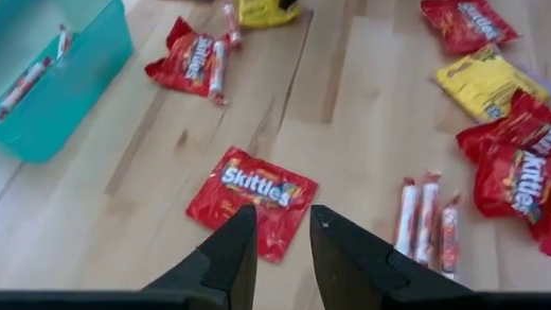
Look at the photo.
### What is the distance that the fingertips are from the shiny red packet? I need it in cm. Answer in JSON.
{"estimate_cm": 16.4}

